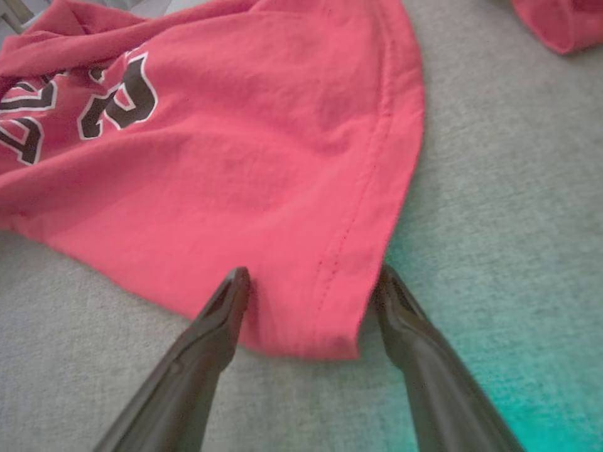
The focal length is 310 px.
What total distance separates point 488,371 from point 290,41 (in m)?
0.160

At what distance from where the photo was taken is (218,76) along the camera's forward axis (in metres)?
0.155

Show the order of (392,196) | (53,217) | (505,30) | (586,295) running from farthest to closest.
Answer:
(53,217) → (505,30) → (392,196) → (586,295)

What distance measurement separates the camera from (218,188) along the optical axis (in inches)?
5.33

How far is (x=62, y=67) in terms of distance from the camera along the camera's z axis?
203 mm

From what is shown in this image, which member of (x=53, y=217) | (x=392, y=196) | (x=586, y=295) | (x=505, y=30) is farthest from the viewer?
(x=53, y=217)

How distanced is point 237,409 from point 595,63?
0.565ft

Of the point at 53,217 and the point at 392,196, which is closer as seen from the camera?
the point at 392,196

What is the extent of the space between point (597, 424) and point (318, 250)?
8.1 centimetres

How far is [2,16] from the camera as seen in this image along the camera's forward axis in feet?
7.030

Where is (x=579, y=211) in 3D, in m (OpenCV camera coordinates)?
(0.078, -0.004, 0.084)

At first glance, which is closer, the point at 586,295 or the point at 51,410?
the point at 586,295

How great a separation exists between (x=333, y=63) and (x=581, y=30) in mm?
93

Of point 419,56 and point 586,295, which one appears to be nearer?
point 586,295

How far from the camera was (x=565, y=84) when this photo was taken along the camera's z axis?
4.33 inches

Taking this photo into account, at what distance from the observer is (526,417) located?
6.6cm

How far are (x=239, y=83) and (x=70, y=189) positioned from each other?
0.334 ft

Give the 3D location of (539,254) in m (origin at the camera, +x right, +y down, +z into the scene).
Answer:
(0.065, 0.008, 0.082)

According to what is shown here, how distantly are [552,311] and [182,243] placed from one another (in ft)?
0.413

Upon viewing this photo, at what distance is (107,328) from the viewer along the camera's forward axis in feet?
0.398

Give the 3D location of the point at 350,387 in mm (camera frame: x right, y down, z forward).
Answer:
(13, 44, 80)

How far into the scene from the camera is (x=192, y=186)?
0.460ft

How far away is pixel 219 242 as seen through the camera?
12.3 cm
